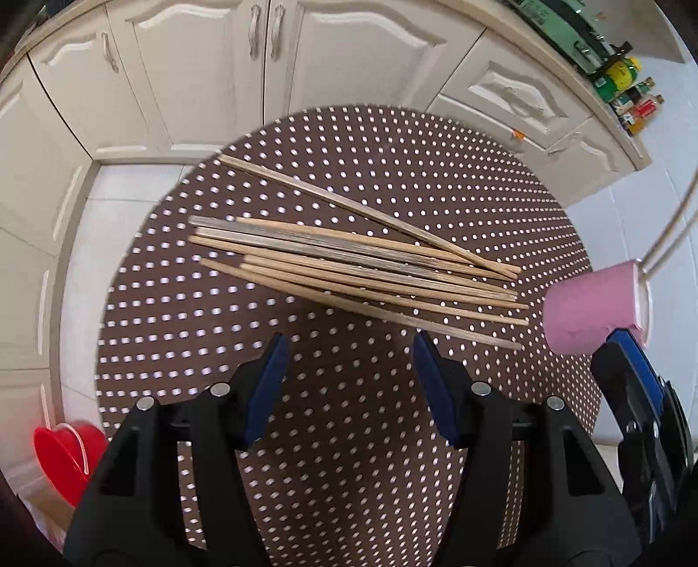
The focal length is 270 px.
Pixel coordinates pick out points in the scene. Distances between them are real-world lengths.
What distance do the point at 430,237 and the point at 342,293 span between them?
0.252 feet

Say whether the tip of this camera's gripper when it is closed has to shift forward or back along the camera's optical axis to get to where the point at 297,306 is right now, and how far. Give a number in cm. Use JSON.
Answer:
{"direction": "forward", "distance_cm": 3.0}

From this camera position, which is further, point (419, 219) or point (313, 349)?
point (419, 219)

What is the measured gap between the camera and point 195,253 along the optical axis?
15.2cm

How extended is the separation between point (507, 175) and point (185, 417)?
0.322 m

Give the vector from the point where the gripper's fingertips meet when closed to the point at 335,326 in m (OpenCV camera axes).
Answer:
(-0.009, 0.001, 0.033)

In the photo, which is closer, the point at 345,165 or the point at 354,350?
the point at 354,350

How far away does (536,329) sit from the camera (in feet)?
0.677

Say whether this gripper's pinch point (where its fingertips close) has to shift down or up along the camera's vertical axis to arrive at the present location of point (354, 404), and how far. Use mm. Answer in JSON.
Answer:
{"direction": "down", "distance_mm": 50}

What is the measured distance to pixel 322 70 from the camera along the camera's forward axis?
470 millimetres

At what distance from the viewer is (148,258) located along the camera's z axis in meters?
0.142

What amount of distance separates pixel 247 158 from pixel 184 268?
0.294 feet

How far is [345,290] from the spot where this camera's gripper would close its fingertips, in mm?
43

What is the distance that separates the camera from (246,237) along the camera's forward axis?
0.520ft

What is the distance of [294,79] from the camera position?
0.497 metres

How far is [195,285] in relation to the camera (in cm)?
14.7

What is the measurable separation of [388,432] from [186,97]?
0.803m

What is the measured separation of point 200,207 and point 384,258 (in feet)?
0.427

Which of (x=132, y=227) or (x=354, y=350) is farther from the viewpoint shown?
(x=132, y=227)

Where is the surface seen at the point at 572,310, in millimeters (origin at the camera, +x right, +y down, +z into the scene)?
(198, 37, 177)

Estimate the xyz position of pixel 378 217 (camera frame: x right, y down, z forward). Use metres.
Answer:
(0.019, -0.035, 0.184)

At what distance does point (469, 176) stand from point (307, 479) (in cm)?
27.7

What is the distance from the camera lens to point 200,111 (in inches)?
22.32

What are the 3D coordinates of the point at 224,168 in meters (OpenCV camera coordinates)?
(-0.090, -0.072, 0.169)

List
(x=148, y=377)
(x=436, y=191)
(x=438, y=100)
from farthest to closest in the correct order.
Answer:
1. (x=438, y=100)
2. (x=436, y=191)
3. (x=148, y=377)

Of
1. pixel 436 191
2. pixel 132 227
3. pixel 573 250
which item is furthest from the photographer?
pixel 132 227

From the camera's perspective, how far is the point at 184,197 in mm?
157
